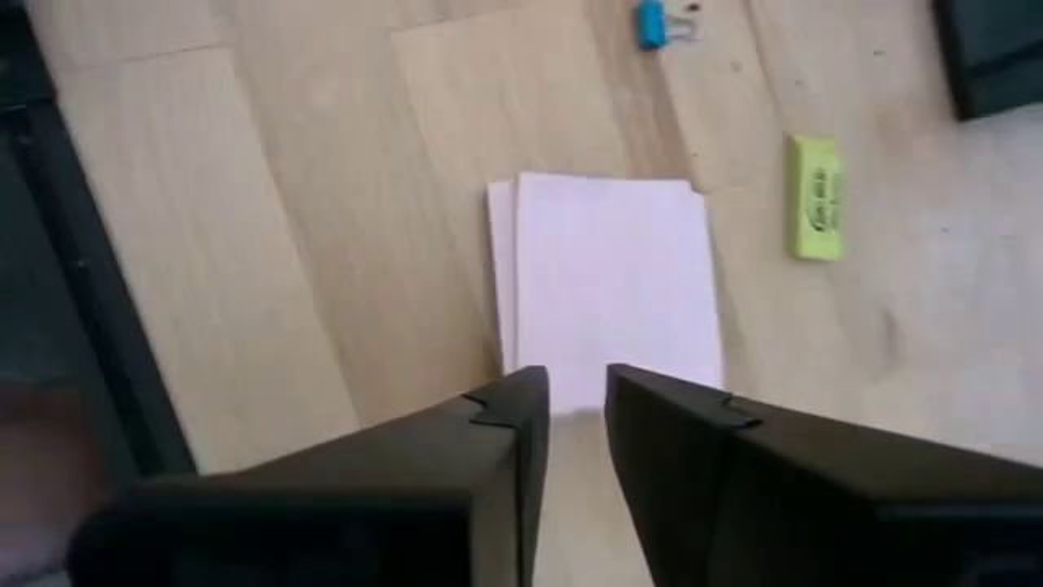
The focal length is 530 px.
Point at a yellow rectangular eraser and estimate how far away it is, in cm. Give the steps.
Pixel: (815, 196)
Edge pixels: (814, 137), (817, 259)
Span in the image = √((817 − 814)² + (259 − 137)²) = 122 px
Real span ≈ 5.2 cm
Depth = focal length × real span / span in the image = 530 × 5.2 / 122 = 22.6 cm
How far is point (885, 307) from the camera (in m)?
0.233
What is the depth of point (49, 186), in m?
0.138
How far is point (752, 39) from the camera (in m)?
0.215
